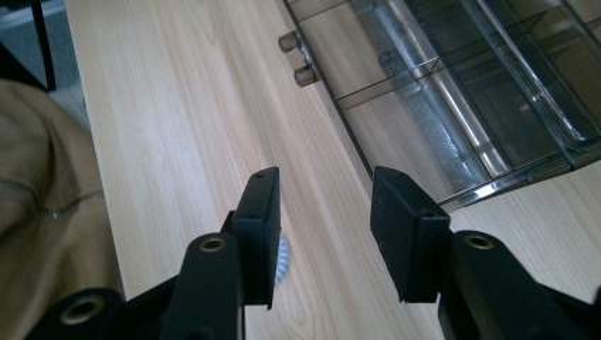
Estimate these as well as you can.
Where along the depth axis is the drawer at pixel (452, 91), counting from the camera? Use inches. Round it. Digits only.
=> 10
Estimate the camera's range to the tan sleeve at pixel (43, 176). Use inches. Round it. Digits only.
=> 11
Report the depth value at pixel (203, 159). Use inches. Round it. Digits only.
=> 10
What's the distance to pixel (281, 33) from the camera position? Use inches. Round it. Digits only.
=> 11
Please report the distance between the lens and pixel (546, 245). Use inches. Round it. Digits only.
=> 9
What's the distance to pixel (54, 30) from the camera position? Use inches. Round it. Digits only.
=> 41
what is distance between the tan sleeve at pixel (43, 176) and pixel (546, 245)
Use inches. Round it. Digits only.
=> 17
